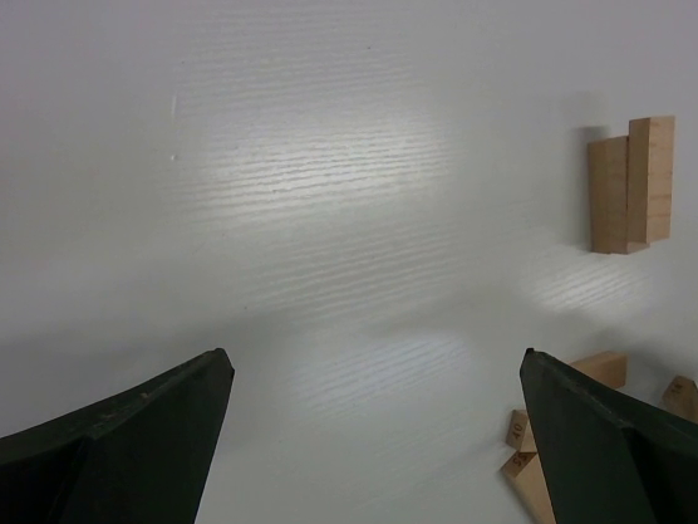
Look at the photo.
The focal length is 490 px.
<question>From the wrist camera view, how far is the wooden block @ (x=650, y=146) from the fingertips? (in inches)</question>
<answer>Something like 9.5in.</answer>
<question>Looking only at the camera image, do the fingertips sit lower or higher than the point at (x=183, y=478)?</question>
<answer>In the camera image, the fingertips appear higher than the point at (x=183, y=478).</answer>
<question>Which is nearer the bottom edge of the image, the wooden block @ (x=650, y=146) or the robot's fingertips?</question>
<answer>The robot's fingertips are nearer the bottom of the image than the wooden block @ (x=650, y=146).</answer>
